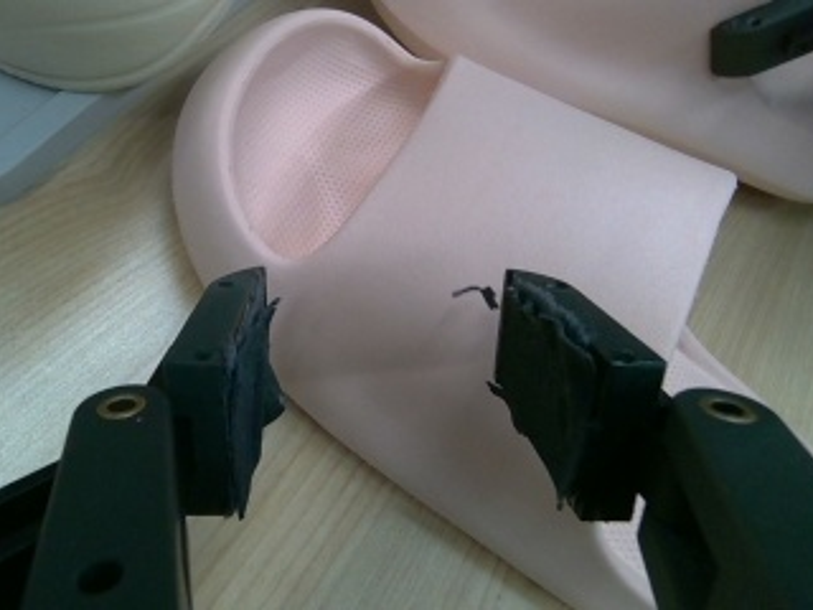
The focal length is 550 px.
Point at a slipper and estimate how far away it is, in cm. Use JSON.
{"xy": [387, 174], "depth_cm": 13.1}
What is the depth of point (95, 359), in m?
0.147
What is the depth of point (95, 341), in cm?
14.9
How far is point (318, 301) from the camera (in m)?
0.132
